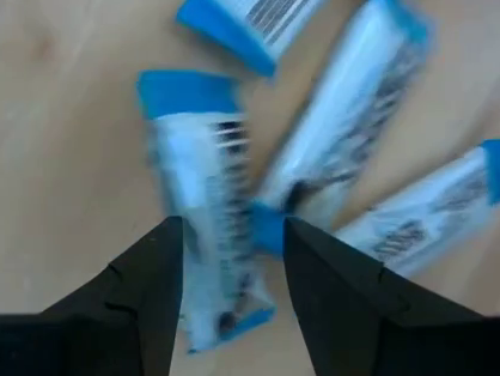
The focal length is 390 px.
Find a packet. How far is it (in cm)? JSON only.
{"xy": [194, 115], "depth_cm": 10.2}
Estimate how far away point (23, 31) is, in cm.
10.0
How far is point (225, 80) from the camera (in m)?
0.115
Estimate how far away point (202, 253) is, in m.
0.107
